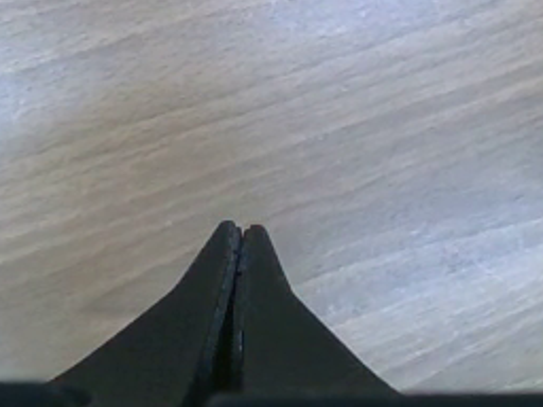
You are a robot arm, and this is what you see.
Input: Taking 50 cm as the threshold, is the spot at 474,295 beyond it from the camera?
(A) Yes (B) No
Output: (B)
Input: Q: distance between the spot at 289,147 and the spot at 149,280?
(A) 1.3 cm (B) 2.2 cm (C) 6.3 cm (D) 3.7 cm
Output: (C)
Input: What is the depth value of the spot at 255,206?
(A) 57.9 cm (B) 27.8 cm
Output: (B)
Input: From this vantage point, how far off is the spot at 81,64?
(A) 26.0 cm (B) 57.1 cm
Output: (A)
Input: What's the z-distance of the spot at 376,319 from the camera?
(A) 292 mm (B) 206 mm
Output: (A)
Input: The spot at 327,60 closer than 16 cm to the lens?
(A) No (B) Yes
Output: (A)
